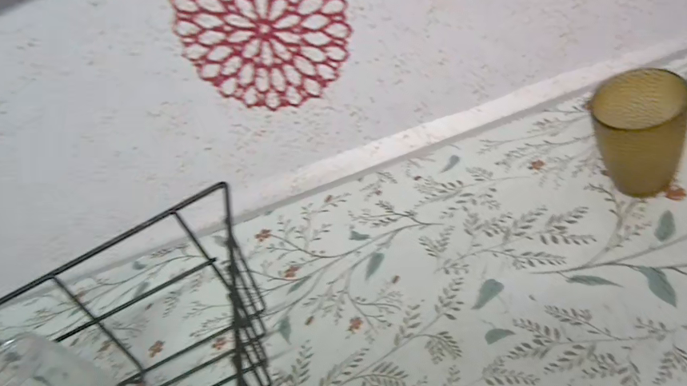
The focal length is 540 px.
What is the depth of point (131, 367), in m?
0.519
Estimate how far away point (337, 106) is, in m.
0.597
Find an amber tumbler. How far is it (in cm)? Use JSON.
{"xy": [642, 99], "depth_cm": 43.6}
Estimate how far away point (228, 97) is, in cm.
57.4
